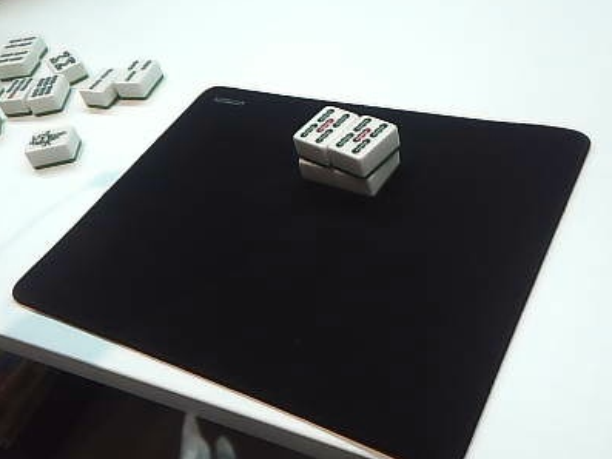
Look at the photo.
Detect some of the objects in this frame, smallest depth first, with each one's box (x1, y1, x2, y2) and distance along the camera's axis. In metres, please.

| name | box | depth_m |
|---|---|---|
| white mahjong tile | [328, 116, 401, 177] | 0.504 |
| white mahjong tile | [293, 106, 358, 166] | 0.525 |
| white mahjong tile | [25, 126, 80, 169] | 0.662 |
| white mahjong tile | [116, 60, 163, 99] | 0.723 |
| white mahjong tile | [80, 69, 119, 108] | 0.724 |
| white mahjong tile | [26, 74, 71, 116] | 0.747 |
| white mahjong tile | [46, 51, 88, 85] | 0.789 |

